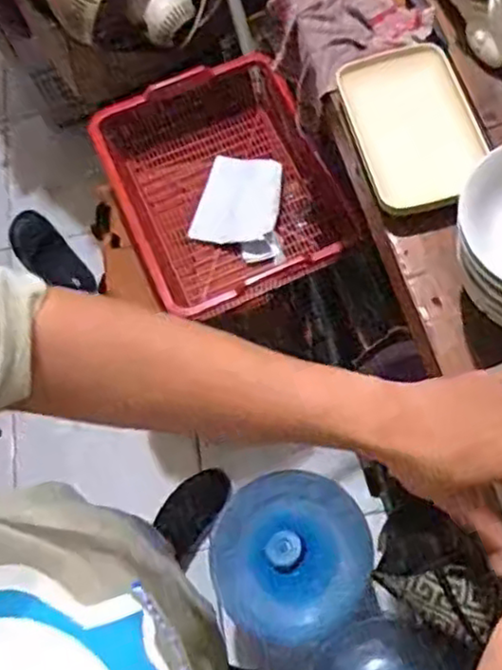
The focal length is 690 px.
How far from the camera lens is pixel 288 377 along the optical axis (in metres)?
0.443

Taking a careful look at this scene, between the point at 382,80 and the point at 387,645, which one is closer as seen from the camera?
the point at 382,80

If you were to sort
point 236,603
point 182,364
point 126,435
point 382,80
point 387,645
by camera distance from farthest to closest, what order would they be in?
point 126,435
point 236,603
point 387,645
point 382,80
point 182,364

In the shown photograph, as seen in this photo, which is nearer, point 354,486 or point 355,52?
point 355,52

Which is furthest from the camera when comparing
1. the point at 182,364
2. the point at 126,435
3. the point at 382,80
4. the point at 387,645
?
the point at 126,435

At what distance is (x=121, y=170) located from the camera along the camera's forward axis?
1.145 m

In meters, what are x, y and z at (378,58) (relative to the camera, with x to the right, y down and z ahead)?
(0.138, -0.299, 0.710)

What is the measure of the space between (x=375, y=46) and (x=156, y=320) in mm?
464

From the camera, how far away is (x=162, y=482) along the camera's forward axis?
146.5 centimetres

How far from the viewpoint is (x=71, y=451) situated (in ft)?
4.769

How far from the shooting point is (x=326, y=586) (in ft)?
3.792

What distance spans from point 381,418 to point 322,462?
1.077 m

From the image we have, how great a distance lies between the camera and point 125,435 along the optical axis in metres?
1.453

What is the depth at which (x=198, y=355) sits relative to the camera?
1.433 ft

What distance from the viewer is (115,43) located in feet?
3.746

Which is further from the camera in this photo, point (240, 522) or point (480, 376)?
point (240, 522)

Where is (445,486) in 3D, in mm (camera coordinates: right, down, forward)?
(127, 97, 441)

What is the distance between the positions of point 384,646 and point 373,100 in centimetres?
79.6

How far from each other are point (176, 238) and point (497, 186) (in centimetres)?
64.1

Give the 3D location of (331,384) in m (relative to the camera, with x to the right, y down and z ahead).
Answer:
(0.054, 0.031, 0.446)

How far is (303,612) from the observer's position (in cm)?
115.5

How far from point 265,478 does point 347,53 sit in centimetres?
73.3

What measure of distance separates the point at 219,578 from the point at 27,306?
0.910 metres
